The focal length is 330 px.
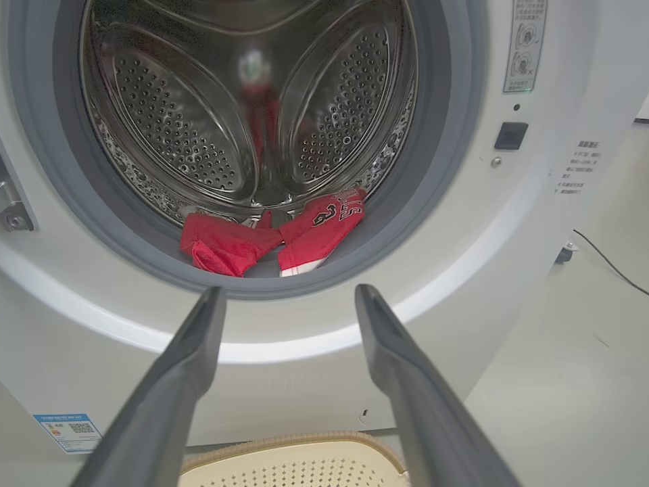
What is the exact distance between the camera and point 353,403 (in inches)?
17.01

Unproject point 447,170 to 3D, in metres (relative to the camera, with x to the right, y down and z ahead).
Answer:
(0.095, -0.056, 0.269)

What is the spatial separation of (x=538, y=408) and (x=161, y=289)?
2.428ft

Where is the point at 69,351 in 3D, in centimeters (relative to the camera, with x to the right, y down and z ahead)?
(-25.0, 10.6, 28.6)

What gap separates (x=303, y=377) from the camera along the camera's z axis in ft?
1.234

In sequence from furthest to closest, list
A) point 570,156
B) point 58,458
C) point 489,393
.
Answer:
point 489,393, point 58,458, point 570,156

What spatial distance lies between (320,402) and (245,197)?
0.362 m

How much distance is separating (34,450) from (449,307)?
52.4cm

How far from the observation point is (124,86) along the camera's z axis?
1.493 ft

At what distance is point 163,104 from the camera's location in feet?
1.576

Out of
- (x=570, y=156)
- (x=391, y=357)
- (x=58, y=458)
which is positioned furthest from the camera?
(x=58, y=458)

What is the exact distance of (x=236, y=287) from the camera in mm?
300

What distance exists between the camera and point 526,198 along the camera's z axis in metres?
0.285

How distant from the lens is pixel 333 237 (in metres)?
0.305

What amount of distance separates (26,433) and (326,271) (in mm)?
435

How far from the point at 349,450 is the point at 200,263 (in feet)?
0.851

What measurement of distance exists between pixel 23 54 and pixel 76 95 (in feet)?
0.144

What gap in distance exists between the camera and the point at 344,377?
389mm

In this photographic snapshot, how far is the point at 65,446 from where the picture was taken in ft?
1.211

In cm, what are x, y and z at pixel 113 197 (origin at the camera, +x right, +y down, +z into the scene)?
(-16.3, -3.6, 23.8)

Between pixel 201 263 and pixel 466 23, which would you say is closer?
pixel 466 23

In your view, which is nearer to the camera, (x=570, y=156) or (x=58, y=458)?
(x=570, y=156)

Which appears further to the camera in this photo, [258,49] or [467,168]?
[258,49]
